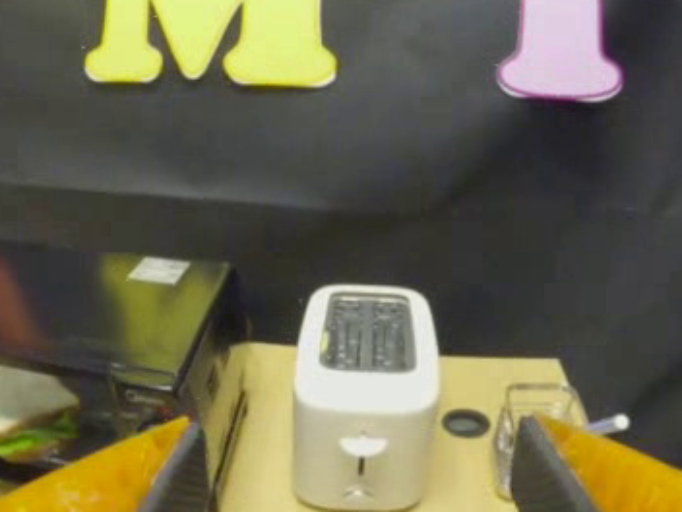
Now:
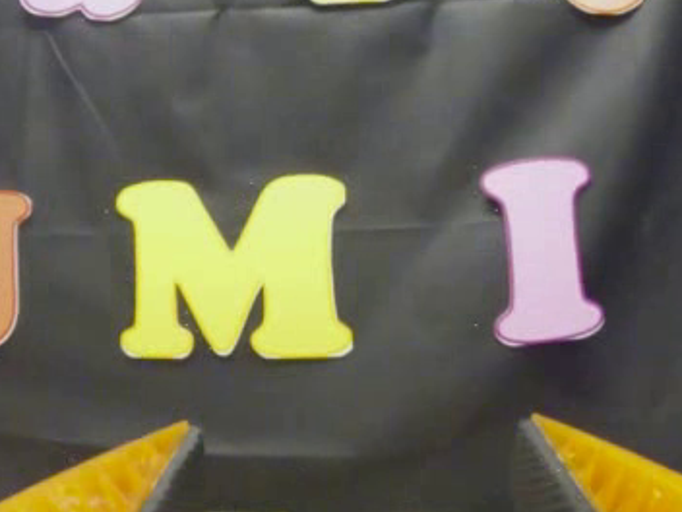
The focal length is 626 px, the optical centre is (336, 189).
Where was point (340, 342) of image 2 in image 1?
[321, 70]
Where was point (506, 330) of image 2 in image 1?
[510, 77]
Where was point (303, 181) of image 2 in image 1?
out of view
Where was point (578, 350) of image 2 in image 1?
[589, 117]
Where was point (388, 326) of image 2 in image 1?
[377, 57]
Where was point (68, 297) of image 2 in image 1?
[35, 18]
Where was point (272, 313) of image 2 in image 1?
[249, 32]
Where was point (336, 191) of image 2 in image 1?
out of view
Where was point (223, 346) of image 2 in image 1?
[194, 68]
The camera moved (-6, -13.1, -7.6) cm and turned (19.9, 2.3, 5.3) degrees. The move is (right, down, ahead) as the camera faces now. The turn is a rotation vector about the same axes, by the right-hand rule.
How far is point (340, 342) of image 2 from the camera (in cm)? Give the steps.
Match in image 1: (321, 70)
Lens distortion: too large to triangulate
Depth by eye ≈ 87.8 cm
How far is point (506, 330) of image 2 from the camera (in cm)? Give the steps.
Match in image 1: (510, 77)
Lens distortion: too large to triangulate
Depth by eye ≈ 85.7 cm
